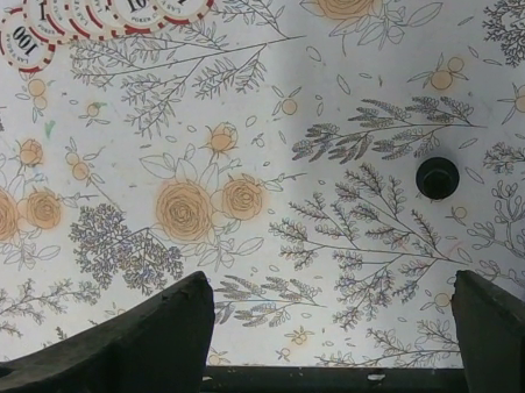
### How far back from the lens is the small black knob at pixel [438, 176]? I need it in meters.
0.284 meters

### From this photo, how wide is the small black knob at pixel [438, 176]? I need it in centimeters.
2.4 centimeters

